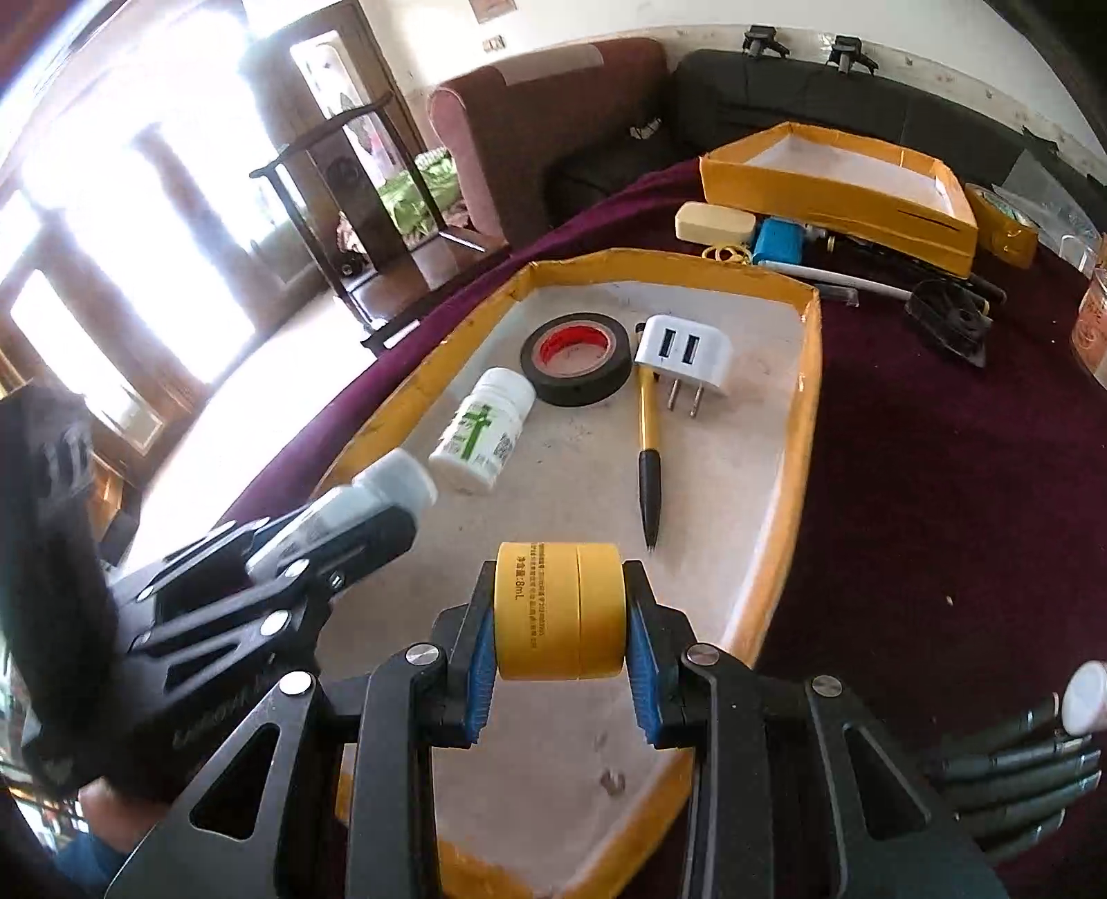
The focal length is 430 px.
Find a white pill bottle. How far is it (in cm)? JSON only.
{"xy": [470, 453], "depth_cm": 18.1}
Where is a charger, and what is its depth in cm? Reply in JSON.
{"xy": [690, 350], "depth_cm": 16.4}
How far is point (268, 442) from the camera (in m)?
1.628
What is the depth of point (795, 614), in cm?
13.9
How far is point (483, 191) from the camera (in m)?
1.055
